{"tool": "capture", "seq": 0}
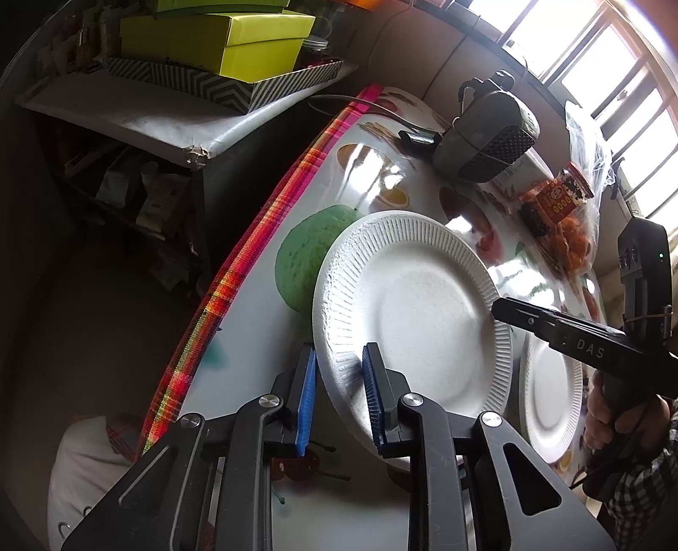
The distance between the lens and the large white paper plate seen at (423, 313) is 6.7 inches.
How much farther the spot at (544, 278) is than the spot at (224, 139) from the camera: 3.7 inches.
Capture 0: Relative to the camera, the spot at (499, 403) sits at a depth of 5.9 inches.
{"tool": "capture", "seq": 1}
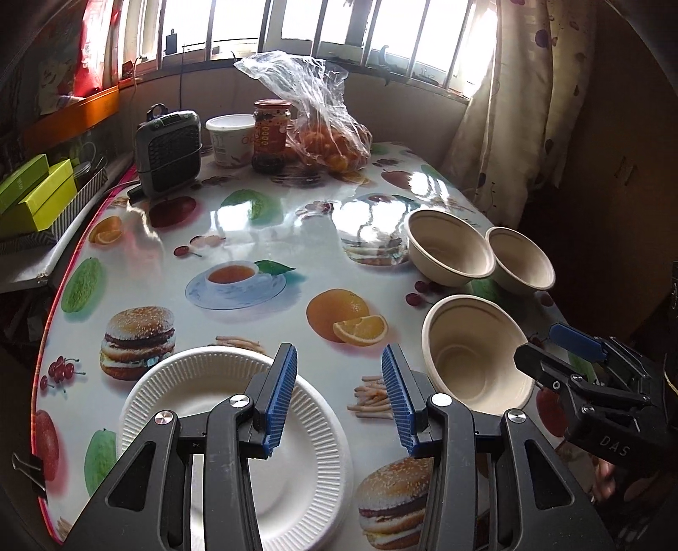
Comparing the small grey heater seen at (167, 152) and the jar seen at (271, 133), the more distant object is the jar.
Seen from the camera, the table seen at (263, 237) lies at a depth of 12.5 inches.
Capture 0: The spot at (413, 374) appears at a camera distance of 5.7 inches.
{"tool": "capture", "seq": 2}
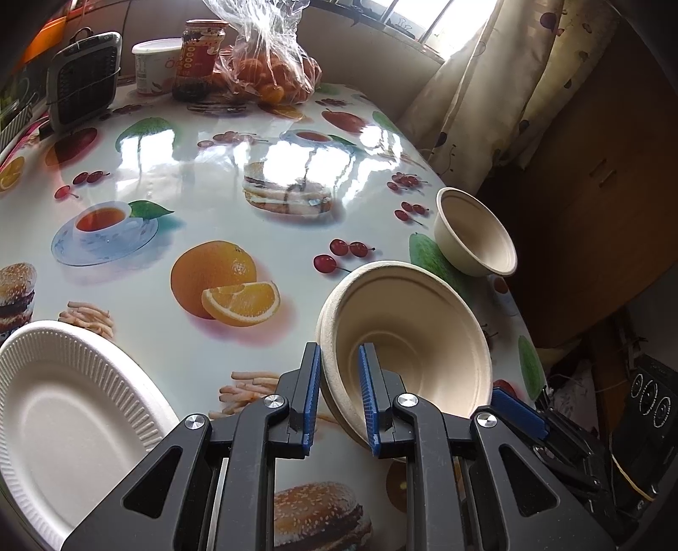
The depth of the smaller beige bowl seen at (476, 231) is 12.5 inches.
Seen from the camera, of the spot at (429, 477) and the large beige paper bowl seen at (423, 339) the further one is the large beige paper bowl seen at (423, 339).
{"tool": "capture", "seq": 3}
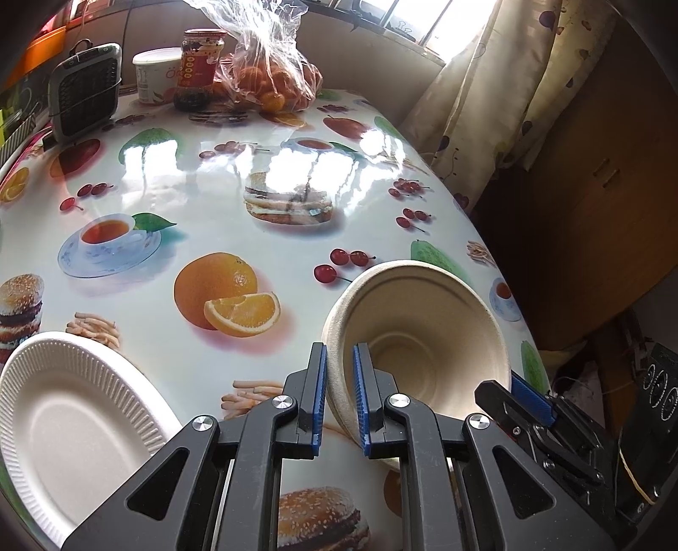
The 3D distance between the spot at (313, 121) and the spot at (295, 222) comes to 10.3 inches.
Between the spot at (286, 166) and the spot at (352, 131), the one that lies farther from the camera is the spot at (352, 131).
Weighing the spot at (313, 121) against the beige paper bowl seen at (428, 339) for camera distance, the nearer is the beige paper bowl seen at (428, 339).
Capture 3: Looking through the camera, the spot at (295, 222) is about 9.5 inches away.
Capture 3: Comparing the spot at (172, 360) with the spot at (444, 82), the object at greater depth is the spot at (444, 82).
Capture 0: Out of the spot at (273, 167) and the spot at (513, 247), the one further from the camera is the spot at (273, 167).
